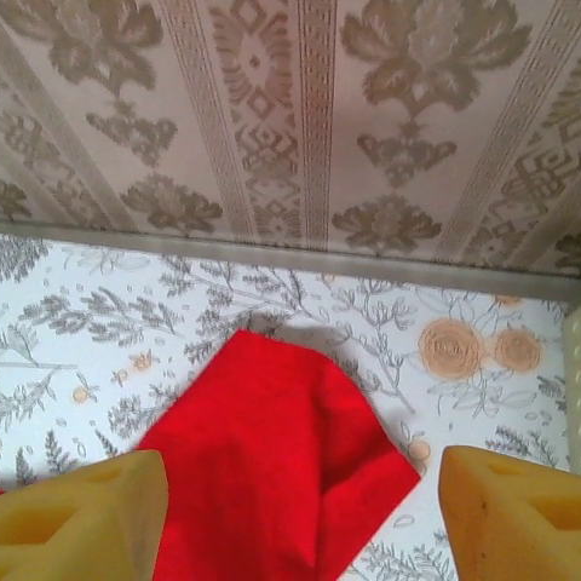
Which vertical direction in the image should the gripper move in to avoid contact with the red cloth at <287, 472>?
up
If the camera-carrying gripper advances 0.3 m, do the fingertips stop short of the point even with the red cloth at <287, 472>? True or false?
false
